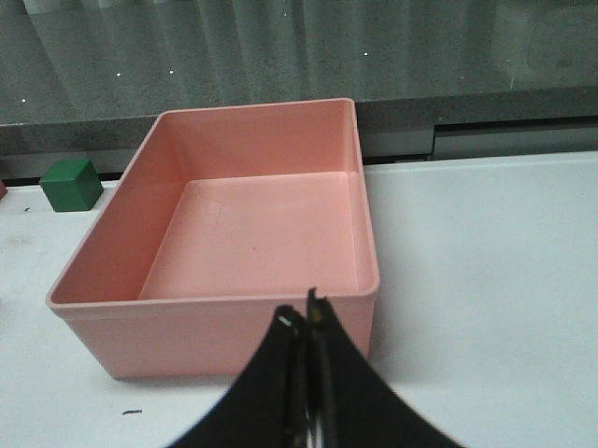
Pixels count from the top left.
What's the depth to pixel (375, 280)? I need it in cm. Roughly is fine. 32 cm
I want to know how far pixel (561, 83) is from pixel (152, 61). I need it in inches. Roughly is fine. 23 in
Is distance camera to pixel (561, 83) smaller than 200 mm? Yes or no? No
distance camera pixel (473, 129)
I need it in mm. 599 mm
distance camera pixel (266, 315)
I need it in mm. 328 mm
